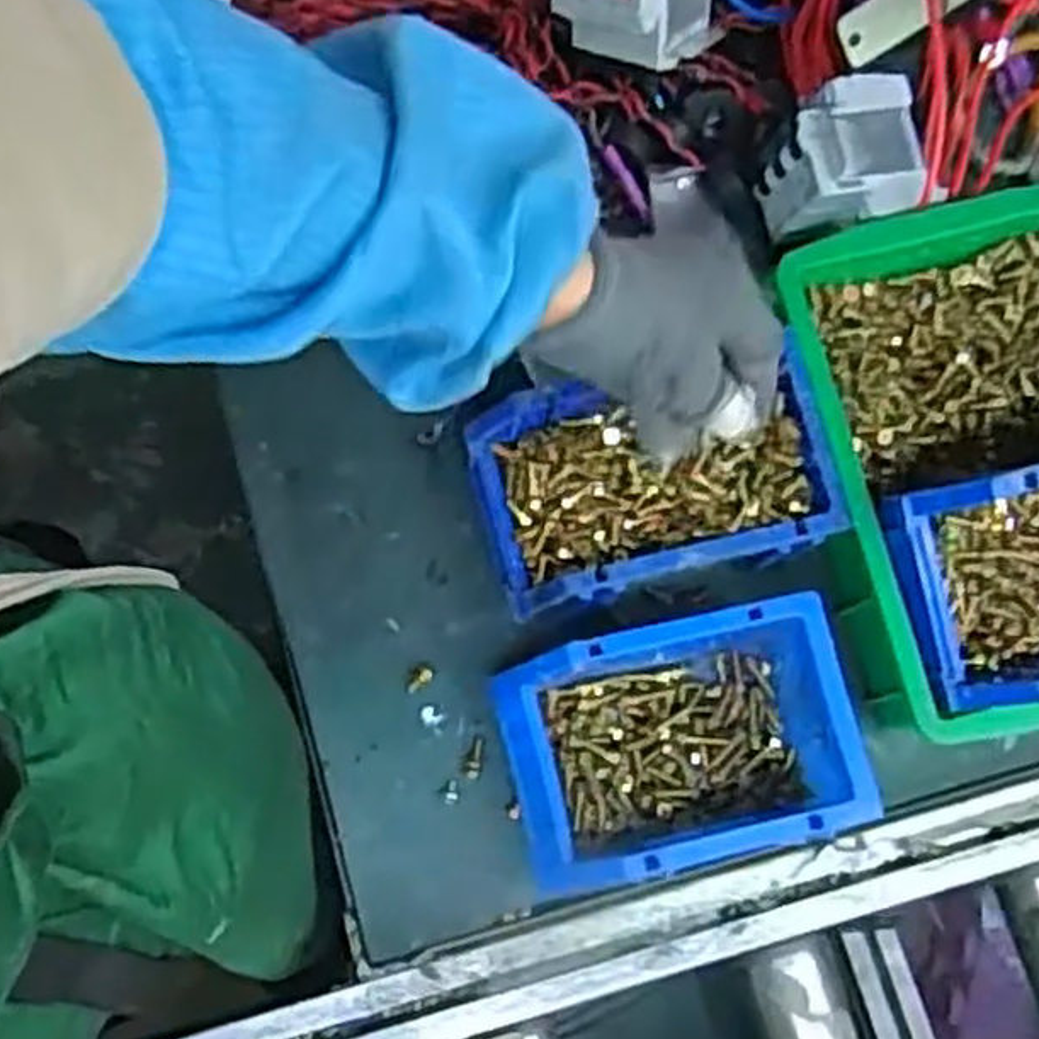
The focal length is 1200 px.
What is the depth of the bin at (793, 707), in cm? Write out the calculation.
Opposite edges: (510, 784), (853, 702)
True span ≈ 16.9 cm
Apparent span = √((853 − 510)² + (784 − 702)²) = 353 px
Distance from the camera = focal length × true span ÷ apparent span = 1200 × 16.9 ÷ 353 = 57.5 cm
